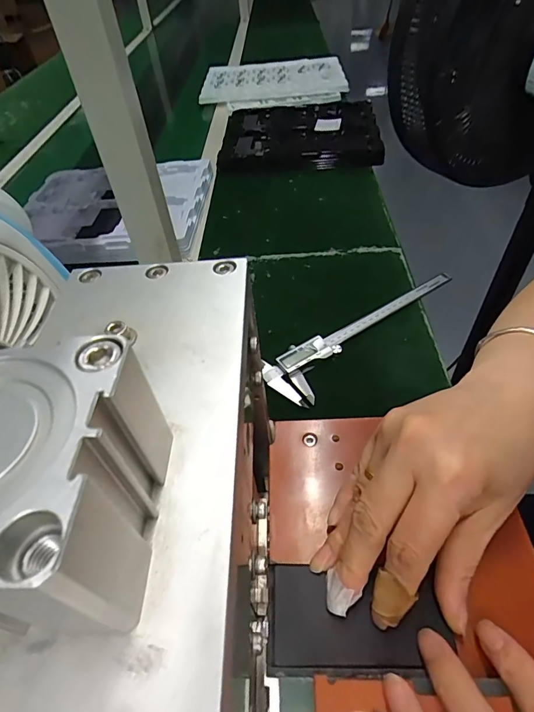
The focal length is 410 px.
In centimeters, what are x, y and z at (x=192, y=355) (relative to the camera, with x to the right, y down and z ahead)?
(-2.6, 0.0, 14.6)

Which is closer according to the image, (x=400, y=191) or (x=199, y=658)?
(x=199, y=658)

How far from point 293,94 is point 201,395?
1122 millimetres

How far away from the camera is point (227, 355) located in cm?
14.3

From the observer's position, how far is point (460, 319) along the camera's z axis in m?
0.84

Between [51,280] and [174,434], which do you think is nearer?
[174,434]

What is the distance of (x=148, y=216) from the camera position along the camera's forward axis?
438 millimetres

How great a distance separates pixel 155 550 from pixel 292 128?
923 millimetres

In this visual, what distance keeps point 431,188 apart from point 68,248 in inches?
26.01

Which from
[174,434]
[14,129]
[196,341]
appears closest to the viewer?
[174,434]

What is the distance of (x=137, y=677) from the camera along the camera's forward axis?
3.33 inches

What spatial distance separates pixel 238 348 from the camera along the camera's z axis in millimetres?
144

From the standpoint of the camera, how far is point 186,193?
0.69 m

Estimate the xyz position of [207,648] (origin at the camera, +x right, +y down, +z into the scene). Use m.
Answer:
(-0.013, 0.062, 0.087)

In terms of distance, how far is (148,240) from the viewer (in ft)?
1.50

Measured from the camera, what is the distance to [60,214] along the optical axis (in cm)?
68.0

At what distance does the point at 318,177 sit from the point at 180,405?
0.73 m

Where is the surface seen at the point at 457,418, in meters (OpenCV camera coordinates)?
(0.089, 0.029, 0.193)

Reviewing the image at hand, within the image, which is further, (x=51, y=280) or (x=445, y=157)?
(x=445, y=157)

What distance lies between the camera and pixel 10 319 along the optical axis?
31.0cm

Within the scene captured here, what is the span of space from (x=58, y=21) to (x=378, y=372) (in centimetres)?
41.5

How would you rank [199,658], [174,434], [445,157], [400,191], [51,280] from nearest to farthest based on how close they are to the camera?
[199,658] < [174,434] < [51,280] < [445,157] < [400,191]

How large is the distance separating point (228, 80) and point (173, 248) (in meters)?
0.92
